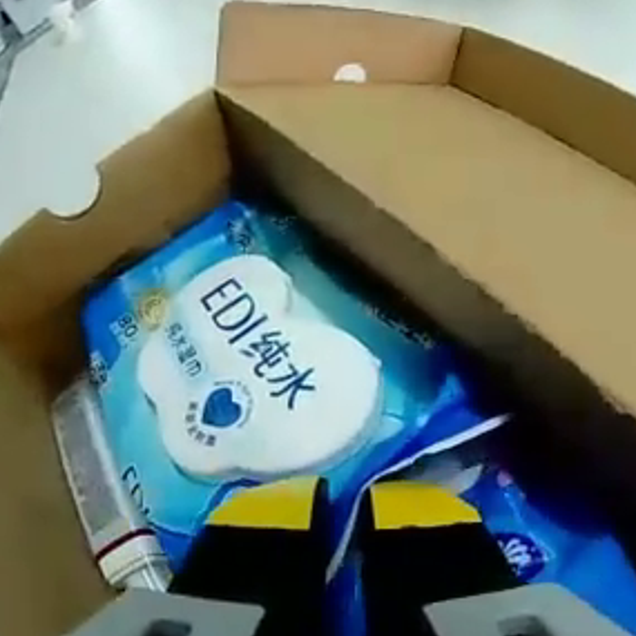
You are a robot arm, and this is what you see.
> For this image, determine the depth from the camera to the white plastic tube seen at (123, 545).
133 millimetres
